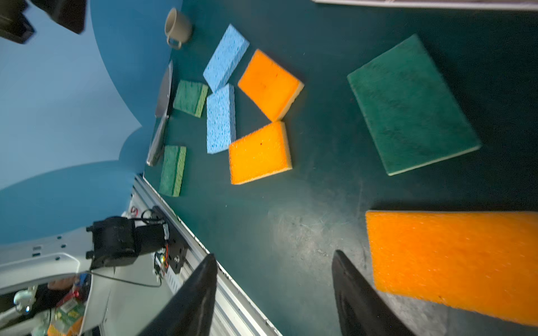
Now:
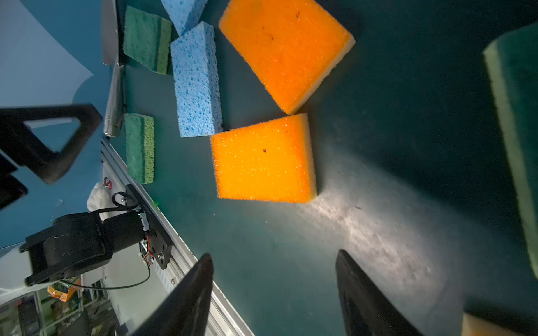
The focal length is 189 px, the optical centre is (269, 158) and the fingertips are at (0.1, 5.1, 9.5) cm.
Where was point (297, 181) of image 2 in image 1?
[280, 157]
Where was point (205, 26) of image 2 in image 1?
[229, 86]
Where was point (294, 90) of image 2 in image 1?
[277, 109]
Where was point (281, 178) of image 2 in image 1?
[270, 158]
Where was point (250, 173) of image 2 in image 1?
[252, 160]
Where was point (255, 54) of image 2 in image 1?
[256, 95]
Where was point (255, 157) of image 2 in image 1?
[255, 149]
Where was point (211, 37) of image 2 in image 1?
[232, 92]
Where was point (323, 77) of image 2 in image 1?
[291, 101]
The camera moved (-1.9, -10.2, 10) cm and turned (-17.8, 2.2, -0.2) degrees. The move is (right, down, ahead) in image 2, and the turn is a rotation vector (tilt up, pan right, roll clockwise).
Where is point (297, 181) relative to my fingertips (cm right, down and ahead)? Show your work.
In image 1: (280, 157)
Lens distortion: small
Without the rotation = (280, 157) rotated by (17.8, -2.2, 0.2) degrees = (273, 96)
Disparity in y = 96 - 181 = -85 px
Pixels from centre = 96 - 158 = -62 px
Depth = (focal length * move down - pixels from centre * move ahead) / disparity = (189 * (-10.2) - (-62) * 10) / (-85) = (-1927.8 - (-620)) / (-85) = -1307.8 / (-85) = 15.4 cm
Right of the camera = (x - centre x) * depth / focal length = (297 - 269) * 15.4 / 189 = 2.3 cm
Down from the camera = (y - centre y) * depth / focal length = (181 - 158) * 15.4 / 189 = 1.9 cm
Offset = (right, down, depth) - fingertips = (2.3, 1.9, 15.4) - (0.1, 5.1, 9.5) = (2.2, -3.2, 5.9) cm
Would closing now pinch that exact spot? no
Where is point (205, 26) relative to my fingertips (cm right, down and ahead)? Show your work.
In image 1: (229, 86)
Lens distortion: small, but non-square pixels can throw off triangulation
Depth by eye ≈ 21.3 cm
Right of the camera ≈ -7.2 cm
Down from the camera ≈ -13.9 cm
Offset = (right, down, depth) - fingertips = (-7.2, -13.9, 21.3) - (0.1, 5.1, 9.5) = (-7.3, -19.0, 11.8) cm
Would closing now pinch that exact spot? no
